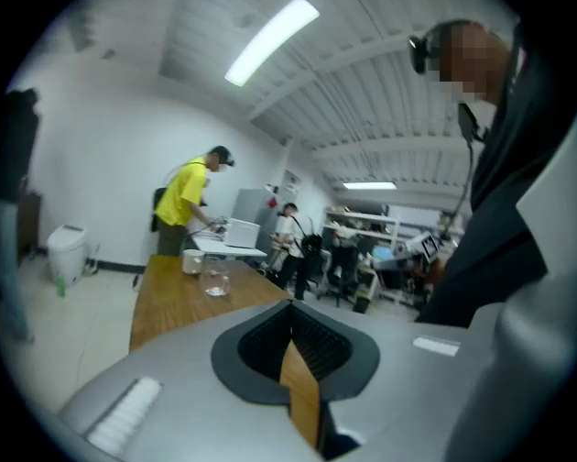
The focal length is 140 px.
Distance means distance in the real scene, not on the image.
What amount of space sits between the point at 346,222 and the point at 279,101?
10.919 ft

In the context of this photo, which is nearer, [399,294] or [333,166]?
[399,294]

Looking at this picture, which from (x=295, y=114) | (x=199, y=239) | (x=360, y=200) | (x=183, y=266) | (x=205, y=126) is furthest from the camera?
(x=360, y=200)

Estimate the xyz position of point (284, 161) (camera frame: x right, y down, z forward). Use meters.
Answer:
(-0.078, -1.302, 2.425)

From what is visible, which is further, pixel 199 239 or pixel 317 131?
pixel 317 131

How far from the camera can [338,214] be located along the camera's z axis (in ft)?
11.53

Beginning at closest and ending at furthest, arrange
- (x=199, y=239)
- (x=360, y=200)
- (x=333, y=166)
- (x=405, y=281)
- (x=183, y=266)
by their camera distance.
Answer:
(x=405, y=281), (x=183, y=266), (x=199, y=239), (x=333, y=166), (x=360, y=200)

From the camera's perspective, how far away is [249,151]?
207.0 centimetres

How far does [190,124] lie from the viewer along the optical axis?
136.8 centimetres

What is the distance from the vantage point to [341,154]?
7.612ft

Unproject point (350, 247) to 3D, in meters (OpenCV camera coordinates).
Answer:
(0.898, 0.248, 1.899)

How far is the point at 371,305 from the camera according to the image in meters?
2.09

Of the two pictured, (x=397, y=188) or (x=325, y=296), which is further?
(x=397, y=188)

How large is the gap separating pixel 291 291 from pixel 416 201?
3553 mm

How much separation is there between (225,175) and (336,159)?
7.698 feet

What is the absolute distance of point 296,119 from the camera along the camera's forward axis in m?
1.95

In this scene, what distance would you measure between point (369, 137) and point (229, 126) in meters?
2.27

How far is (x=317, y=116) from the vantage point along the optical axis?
1776 millimetres

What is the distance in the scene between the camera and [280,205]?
206.8 cm

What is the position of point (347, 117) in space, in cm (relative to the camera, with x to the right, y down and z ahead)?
(87.7, -168.0, 160.3)

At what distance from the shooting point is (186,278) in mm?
509

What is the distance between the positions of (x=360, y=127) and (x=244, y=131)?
186.2cm

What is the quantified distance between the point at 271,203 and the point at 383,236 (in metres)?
2.52
